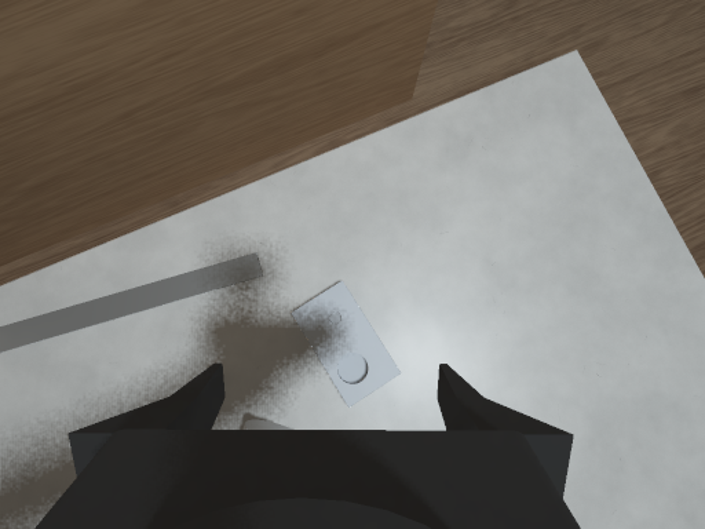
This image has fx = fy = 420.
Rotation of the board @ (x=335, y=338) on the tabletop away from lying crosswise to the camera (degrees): 58
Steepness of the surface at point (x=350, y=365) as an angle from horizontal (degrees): 0
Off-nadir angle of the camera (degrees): 8
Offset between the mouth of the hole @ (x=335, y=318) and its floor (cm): 0.4
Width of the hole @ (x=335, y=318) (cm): 1.3
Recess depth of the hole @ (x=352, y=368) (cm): 1.2
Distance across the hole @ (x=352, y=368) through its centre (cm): 3.2
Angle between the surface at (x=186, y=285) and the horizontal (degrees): 0
